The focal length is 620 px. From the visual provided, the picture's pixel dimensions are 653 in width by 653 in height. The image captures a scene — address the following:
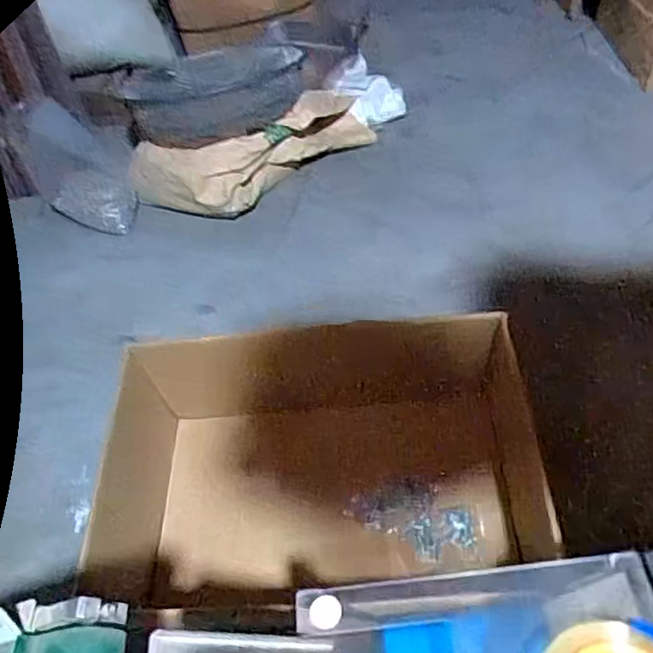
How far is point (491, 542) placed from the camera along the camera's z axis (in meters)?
0.86

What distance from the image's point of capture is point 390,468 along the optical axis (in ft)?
3.06

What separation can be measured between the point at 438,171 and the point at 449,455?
665mm

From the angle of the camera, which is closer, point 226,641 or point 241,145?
point 226,641

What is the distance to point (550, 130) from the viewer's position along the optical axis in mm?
1297

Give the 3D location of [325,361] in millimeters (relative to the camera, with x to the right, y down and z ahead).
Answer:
(-2, 50, 904)

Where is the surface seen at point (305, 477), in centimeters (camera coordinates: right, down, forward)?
(-3.1, 22.4, 92.8)

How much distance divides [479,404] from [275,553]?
1.188ft

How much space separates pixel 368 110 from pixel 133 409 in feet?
3.05

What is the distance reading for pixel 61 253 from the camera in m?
1.28

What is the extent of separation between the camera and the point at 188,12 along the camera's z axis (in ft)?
5.73

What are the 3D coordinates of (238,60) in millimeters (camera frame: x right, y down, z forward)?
(-190, -571, 1337)

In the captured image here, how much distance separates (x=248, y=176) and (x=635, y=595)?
1046mm

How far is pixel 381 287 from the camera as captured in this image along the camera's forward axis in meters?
1.29

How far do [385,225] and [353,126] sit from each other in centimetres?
25.6

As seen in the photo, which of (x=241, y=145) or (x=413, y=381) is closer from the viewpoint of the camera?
(x=413, y=381)

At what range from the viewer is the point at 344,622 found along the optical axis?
0.50 m

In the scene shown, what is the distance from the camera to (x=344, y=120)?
1.43m

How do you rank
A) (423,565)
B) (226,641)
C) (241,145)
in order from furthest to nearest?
(241,145)
(423,565)
(226,641)

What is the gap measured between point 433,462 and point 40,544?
600 mm

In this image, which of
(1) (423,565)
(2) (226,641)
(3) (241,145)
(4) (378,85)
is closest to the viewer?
(2) (226,641)

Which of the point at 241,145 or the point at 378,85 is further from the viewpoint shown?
the point at 378,85

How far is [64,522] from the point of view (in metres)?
0.96
